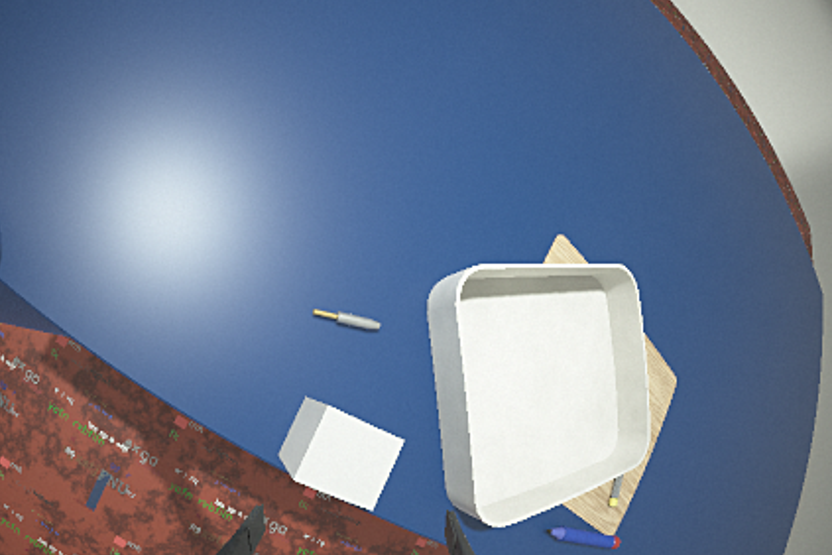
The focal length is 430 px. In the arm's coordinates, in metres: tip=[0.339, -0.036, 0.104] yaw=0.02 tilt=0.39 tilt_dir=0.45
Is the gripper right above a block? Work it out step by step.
Block: at (339, 453)
Where the gripper would land: (315, 478)
Gap right in the image ~ 0.013 m
Gap up in the image ~ 0.014 m
Image right, in the arm's axes = (cos(yaw), sin(yaw)) = (cos(0.02), sin(0.02)) = (1.000, 0.020)
Image up, in the arm's axes = (-sin(yaw), cos(yaw)) = (-0.020, 1.000)
Move = gap right * image right + gap up * image up = 0.013 * (1.000, 0.020) + 0.014 * (-0.020, 1.000) = (0.013, 0.014) m
New position = tip + move = (0.339, -0.036) + (0.013, 0.014) = (0.352, -0.022) m
Length of the move = sqrt(0.013**2 + 0.014**2) = 0.019 m
Lined up (within 0.02 m)? 0.019 < 0.02, so yes
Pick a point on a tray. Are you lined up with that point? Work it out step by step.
Tray: at (537, 384)
Where the gripper would land: (315, 478)
Gap right in the image ~ 0.211 m
Gap up in the image ~ 0.047 m
Image right, in the arm's axes = (cos(yaw), sin(yaw)) = (cos(0.02), sin(0.02)) = (1.000, 0.020)
Image up, in the arm's axes = (-sin(yaw), cos(yaw)) = (-0.020, 1.000)
Move = gap right * image right + gap up * image up = 0.211 * (1.000, 0.020) + 0.047 * (-0.020, 1.000) = (0.210, 0.051) m
New position = tip + move = (0.339, -0.036) + (0.210, 0.051) = (0.549, 0.015) m
Length of the move = sqrt(0.210**2 + 0.051**2) = 0.216 m
Lined up (within 0.02 m)? 0.216 >= 0.02, so no
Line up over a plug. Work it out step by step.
Plug: at (349, 319)
Where the gripper would land: (315, 478)
Gap right in the image ~ 0.036 m
Gap up in the image ~ 0.095 m
Image right, in the arm's axes = (cos(yaw), sin(yaw)) = (cos(0.02), sin(0.02)) = (1.000, 0.020)
Image up, in the arm's axes = (-sin(yaw), cos(yaw)) = (-0.020, 1.000)
Move = gap right * image right + gap up * image up = 0.036 * (1.000, 0.020) + 0.095 * (-0.020, 1.000) = (0.034, 0.096) m
New position = tip + move = (0.339, -0.036) + (0.034, 0.096) = (0.373, 0.060) m
Length of the move = sqrt(0.034**2 + 0.096**2) = 0.102 m
Lined up already (within 0.02 m)? 0.102 >= 0.02, so no
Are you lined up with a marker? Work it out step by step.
Marker: at (585, 538)
Where the gripper would land: (315, 478)
Gap right in the image ~ 0.276 m
Gap up in the image ~ -0.112 m
Image right, in the arm's axes = (cos(yaw), sin(yaw)) = (cos(0.02), sin(0.02)) = (1.000, 0.020)
Image up, in the arm's axes = (-sin(yaw), cos(yaw)) = (-0.020, 1.000)
Move = gap right * image right + gap up * image up = 0.276 * (1.000, 0.020) + (-0.112) * (-0.020, 1.000) = (0.278, -0.106) m
New position = tip + move = (0.339, -0.036) + (0.278, -0.106) = (0.617, -0.142) m
Length of the move = sqrt(0.278**2 + (-0.106)**2) = 0.298 m
Lined up (within 0.02 m)? 0.298 >= 0.02, so no
